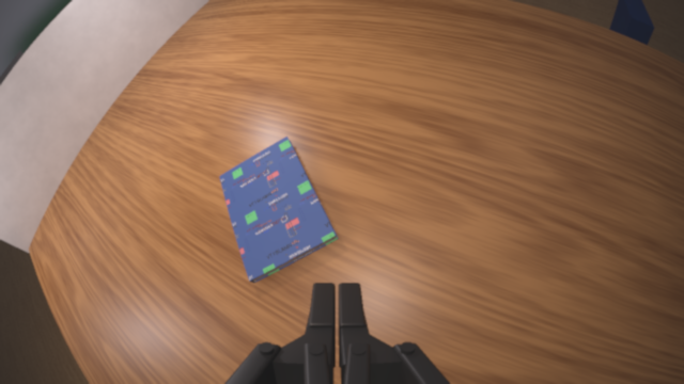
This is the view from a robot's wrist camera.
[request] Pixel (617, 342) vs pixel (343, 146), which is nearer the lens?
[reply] pixel (617, 342)
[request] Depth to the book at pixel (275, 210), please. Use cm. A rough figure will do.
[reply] 40
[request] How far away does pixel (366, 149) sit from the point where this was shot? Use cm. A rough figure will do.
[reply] 42
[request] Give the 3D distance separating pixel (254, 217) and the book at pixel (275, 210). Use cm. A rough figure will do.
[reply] 3
